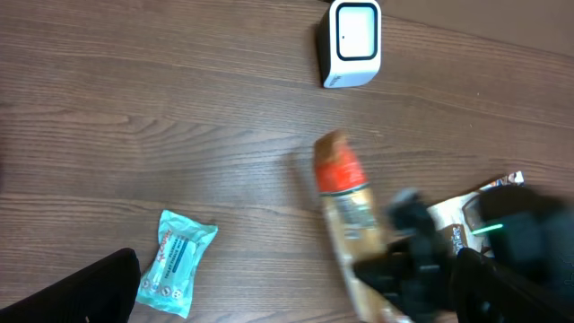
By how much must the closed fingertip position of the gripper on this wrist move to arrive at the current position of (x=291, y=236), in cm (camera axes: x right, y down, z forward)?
(0.5, 8.6, 37.7)

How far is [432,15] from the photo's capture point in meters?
0.585

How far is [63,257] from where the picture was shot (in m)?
0.395

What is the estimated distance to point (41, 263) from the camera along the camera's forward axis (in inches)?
15.29

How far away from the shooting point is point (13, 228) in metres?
0.385

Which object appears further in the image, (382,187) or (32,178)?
(382,187)

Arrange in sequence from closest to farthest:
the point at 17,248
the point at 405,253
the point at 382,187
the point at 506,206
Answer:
the point at 506,206 → the point at 405,253 → the point at 17,248 → the point at 382,187

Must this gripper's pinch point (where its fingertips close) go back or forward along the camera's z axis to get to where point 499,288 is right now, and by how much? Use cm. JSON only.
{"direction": "back", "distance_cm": 3.1}

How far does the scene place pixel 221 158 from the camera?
1.505 feet

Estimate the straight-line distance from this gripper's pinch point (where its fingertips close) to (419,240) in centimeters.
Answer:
24.5

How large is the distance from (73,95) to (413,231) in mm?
486

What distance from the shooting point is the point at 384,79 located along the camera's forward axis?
54.4 centimetres

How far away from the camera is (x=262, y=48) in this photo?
494 mm

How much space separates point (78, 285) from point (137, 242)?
393 millimetres

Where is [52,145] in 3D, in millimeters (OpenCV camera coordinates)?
(-333, -24, 405)

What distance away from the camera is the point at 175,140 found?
445mm

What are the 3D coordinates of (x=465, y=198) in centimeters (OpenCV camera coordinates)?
(32.3, 6.6, 52.8)

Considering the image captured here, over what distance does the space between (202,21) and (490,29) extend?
59.4 cm

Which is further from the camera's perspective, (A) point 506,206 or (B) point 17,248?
(B) point 17,248

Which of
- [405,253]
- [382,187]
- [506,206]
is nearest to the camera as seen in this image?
[506,206]

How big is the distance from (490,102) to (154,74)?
64.4cm

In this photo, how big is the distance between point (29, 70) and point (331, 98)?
1.495 ft

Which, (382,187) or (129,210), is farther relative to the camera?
(382,187)

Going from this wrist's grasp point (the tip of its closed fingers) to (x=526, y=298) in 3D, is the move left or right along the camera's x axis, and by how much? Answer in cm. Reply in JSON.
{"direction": "right", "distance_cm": 4.9}

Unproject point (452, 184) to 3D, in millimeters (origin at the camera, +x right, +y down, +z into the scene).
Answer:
(313, 42, 556)

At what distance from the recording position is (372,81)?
0.538 metres

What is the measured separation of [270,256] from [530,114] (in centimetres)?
62.7
